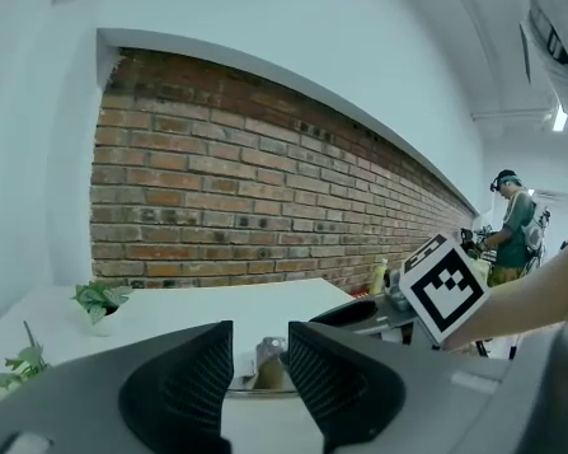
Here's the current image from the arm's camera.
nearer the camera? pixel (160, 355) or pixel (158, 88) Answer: pixel (160, 355)
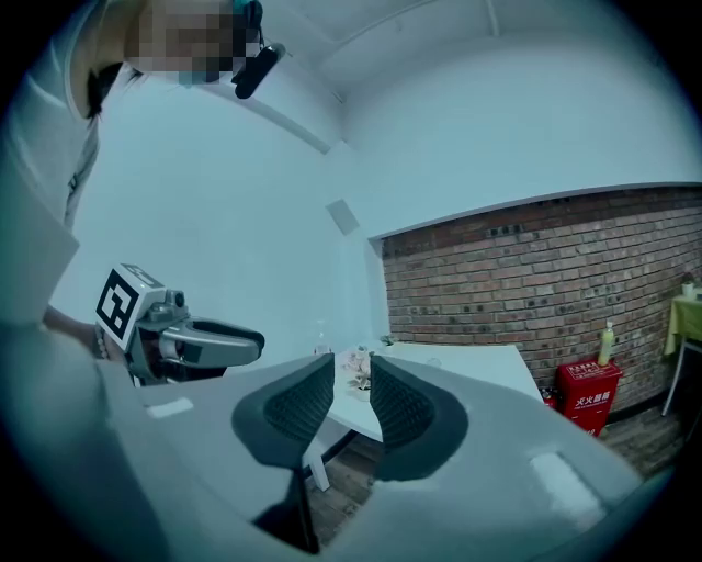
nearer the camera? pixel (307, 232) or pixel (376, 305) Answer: pixel (307, 232)
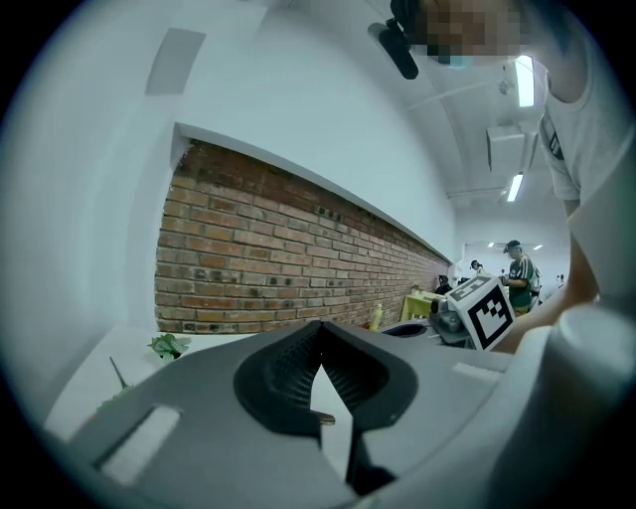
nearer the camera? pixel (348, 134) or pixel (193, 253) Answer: pixel (193, 253)
